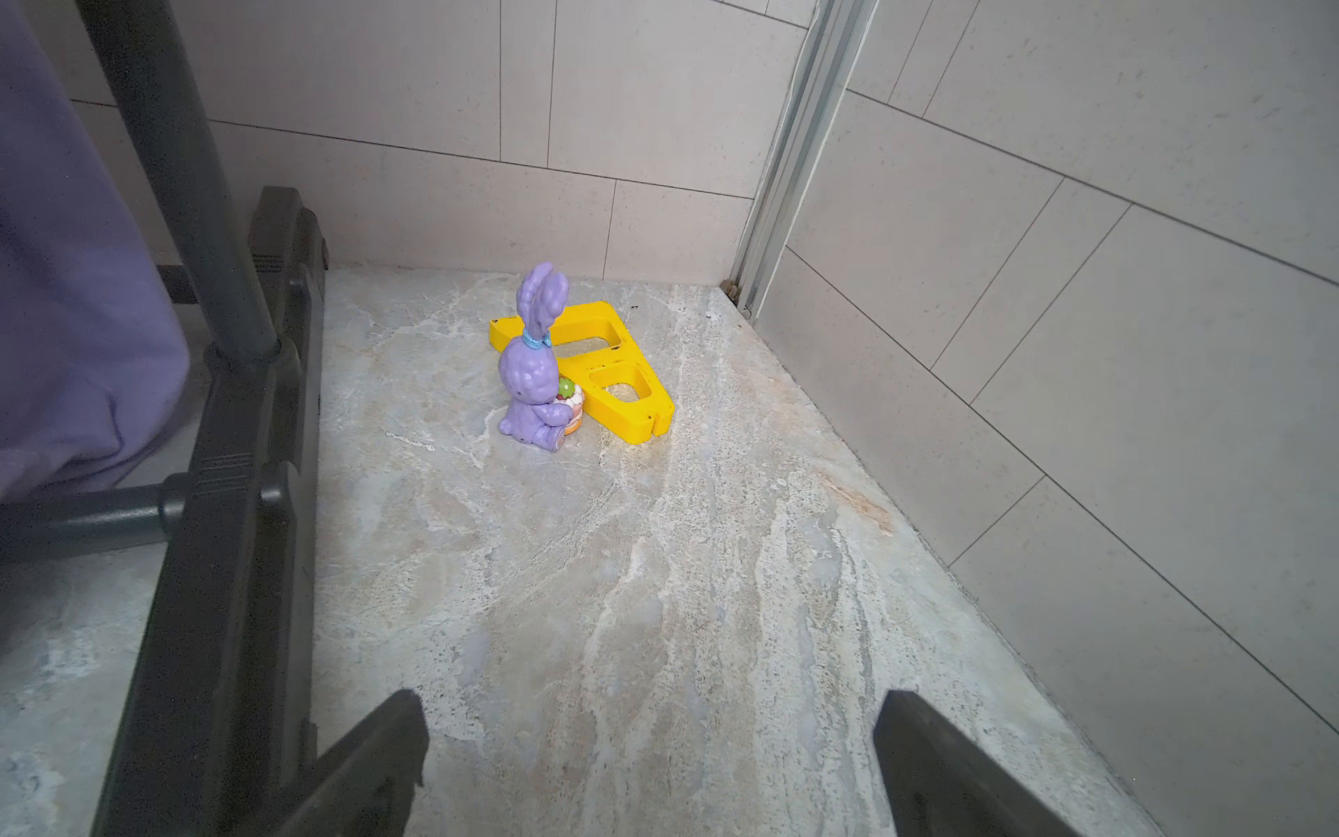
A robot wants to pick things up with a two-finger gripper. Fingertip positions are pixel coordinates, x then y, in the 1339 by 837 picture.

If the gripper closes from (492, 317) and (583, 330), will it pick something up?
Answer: Yes

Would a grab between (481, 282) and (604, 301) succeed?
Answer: No

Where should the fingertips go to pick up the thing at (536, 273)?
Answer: [[511, 301], [587, 356]]

